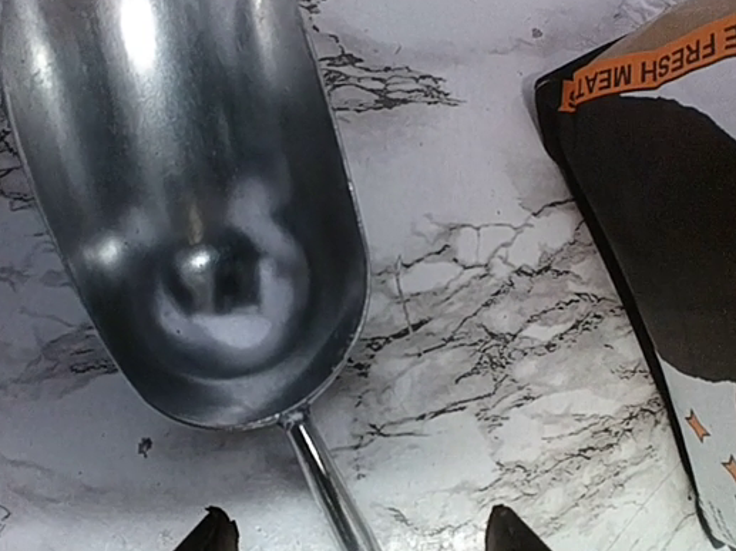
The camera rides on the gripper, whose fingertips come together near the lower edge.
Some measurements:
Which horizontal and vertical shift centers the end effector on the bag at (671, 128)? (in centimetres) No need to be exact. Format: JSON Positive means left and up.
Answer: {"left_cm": -8, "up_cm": 8}
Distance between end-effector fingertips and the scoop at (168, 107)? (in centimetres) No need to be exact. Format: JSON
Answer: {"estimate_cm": 9}
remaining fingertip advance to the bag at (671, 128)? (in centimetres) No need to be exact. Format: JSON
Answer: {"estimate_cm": 5}
